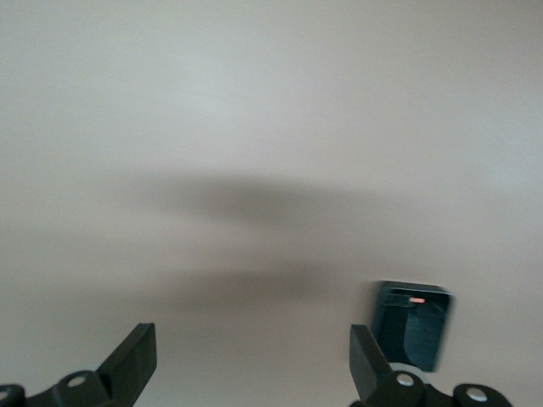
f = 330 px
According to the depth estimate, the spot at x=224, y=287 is 28.8 cm from the camera.
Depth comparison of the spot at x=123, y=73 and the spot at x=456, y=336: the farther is the spot at x=456, y=336.
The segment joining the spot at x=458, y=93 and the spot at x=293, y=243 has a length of 18.8 cm.
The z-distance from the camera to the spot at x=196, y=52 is 24.8 cm.
